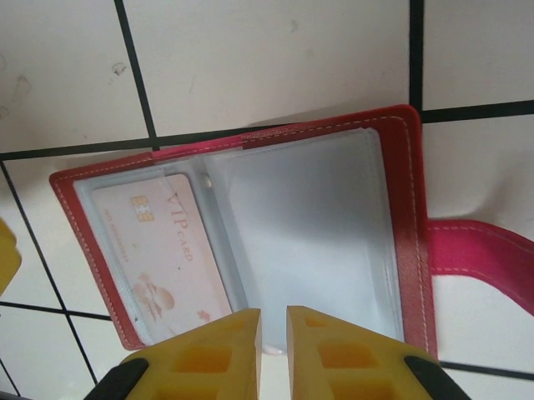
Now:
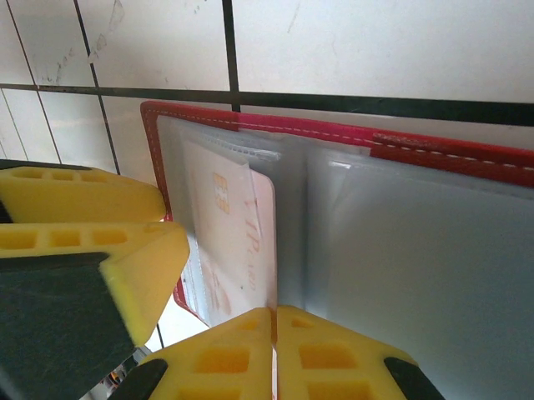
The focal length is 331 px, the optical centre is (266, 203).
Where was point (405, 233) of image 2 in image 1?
[291, 204]
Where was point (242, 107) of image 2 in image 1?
[161, 147]
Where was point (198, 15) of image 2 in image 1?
[113, 86]
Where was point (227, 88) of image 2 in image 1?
[146, 136]
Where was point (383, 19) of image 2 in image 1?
[249, 83]
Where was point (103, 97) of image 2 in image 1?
[6, 162]
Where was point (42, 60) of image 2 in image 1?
out of view
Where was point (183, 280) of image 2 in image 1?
[125, 308]
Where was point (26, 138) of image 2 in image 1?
out of view
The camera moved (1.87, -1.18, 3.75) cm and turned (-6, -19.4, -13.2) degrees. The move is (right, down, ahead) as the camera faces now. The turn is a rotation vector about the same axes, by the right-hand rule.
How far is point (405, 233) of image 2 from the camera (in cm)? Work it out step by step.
In image 1: (291, 204)
Lens distortion: small
Corrected for the turn = (291, 204) rotated by (6, 19.4, 13.2) degrees = (414, 188)
Parallax in y = 188 - 233 = -45 px
Pixels from centre = 188 - 203 = -15 px
Depth = (focal length * move down - pixels from centre * move ahead) / parallax = (331 * (-1.18) - (-15) * 3.75) / (-45) = (-390.58 - (-56.25)) / (-45) = -334.33 / (-45) = 7.4 cm
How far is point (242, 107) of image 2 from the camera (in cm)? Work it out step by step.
In image 1: (161, 147)
Lens distortion: small
Corrected for the turn = (161, 147) rotated by (6, 19.4, 13.2) degrees = (294, 104)
Parallax in x = 294 - 242 = 52 px
Pixels from centre = 294 - 266 = 28 px
Depth = (focal length * move right - pixels from centre * move ahead) / parallax = (331 * 1.87 - 28 * 3.75) / 52 = (618.97 - 105) / 52 = 513.97 / 52 = 9.9 cm
